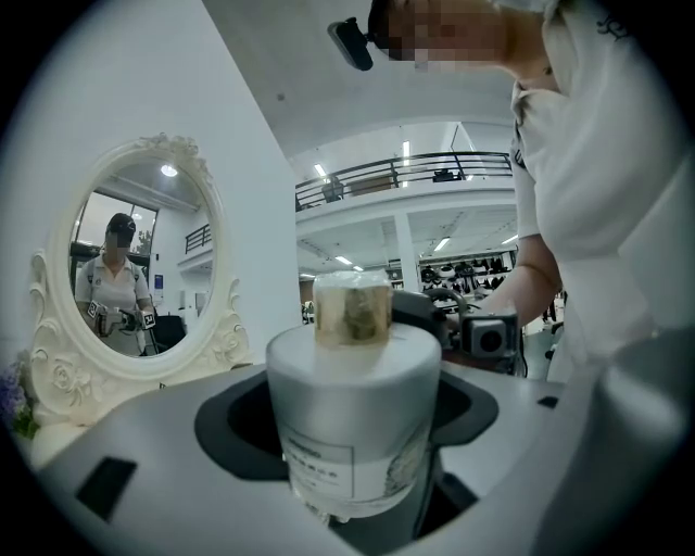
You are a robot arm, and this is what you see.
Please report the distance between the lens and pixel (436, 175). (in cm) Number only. 287.5
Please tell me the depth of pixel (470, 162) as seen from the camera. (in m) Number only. 2.544
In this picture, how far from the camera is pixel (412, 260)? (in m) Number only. 2.588
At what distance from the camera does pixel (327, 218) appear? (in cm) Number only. 320.9
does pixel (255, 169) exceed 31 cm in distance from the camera Yep.
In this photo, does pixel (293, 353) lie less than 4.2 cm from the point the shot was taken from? Nope.
